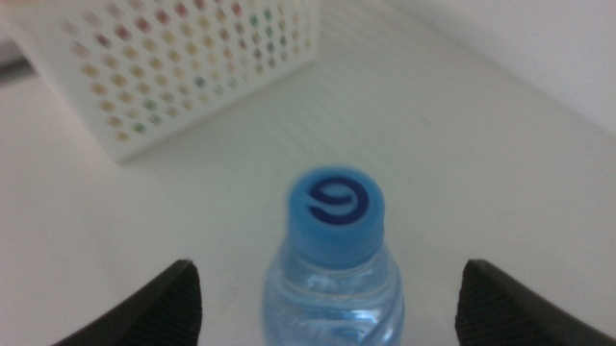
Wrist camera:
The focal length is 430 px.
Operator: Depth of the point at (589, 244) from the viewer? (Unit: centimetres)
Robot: 29.9 cm
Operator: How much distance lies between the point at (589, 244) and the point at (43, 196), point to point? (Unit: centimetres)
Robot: 40.8 cm
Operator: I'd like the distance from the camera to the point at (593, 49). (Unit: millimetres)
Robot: 349 mm
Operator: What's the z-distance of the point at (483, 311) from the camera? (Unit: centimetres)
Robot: 10.2 cm
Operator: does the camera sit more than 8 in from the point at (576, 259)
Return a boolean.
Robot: true
